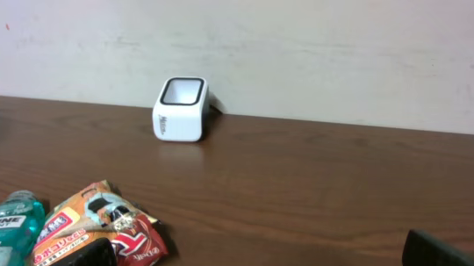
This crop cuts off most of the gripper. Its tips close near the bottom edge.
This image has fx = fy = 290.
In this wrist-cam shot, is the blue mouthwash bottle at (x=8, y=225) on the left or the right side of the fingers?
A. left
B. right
A
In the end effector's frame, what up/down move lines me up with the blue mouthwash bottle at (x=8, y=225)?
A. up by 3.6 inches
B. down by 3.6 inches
B
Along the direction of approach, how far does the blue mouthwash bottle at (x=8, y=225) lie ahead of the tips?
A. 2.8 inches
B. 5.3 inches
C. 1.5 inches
B
